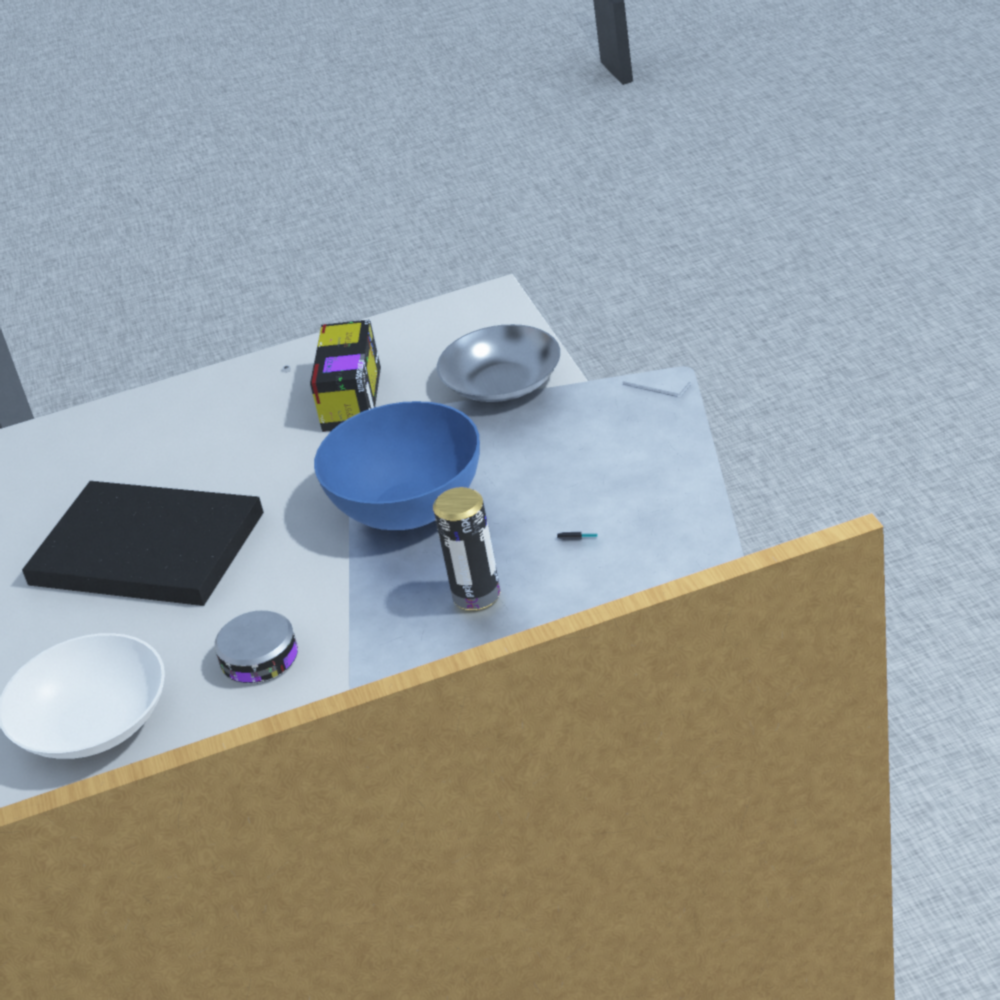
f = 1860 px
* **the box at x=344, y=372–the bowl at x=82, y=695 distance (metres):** 0.53
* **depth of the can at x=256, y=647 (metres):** 1.96
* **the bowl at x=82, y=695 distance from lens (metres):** 1.98
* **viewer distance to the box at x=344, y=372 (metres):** 2.27
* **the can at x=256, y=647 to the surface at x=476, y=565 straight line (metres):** 0.25
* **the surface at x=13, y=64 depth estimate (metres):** 5.43
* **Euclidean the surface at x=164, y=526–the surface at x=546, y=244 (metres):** 2.17
